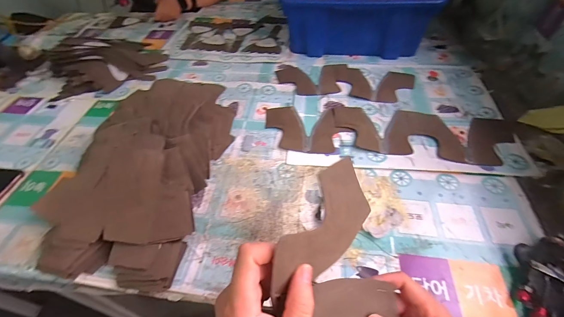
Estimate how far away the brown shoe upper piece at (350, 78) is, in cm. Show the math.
Edges: (318, 83), (371, 89)
Real size ~ 14.5 cm
Size in pixels = sqrt((371 - 318)**2 + (89 - 83)**2) = 53 px
Focal length ~ 280 px
Distance from the camera = focal length * real size / size in pixels = 280 * 14.5 / 53 = 76.6 cm
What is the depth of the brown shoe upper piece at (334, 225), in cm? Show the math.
Edges: (352, 163), (272, 295)
Real size ~ 15.2 cm
Size in pixels = sqrt((352 - 272)**2 + (295 - 163)**2) = 154 px
Distance from the camera = focal length * real size / size in pixels = 280 * 15.2 / 154 = 27.6 cm
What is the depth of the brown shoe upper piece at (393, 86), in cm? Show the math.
Edges: (377, 87), (413, 87)
Real size ~ 9.3 cm
Size in pixels = 413 - 377 = 36 px
Distance from the camera = focal length * real size / size in pixels = 280 * 9.3 / 36 = 72.3 cm
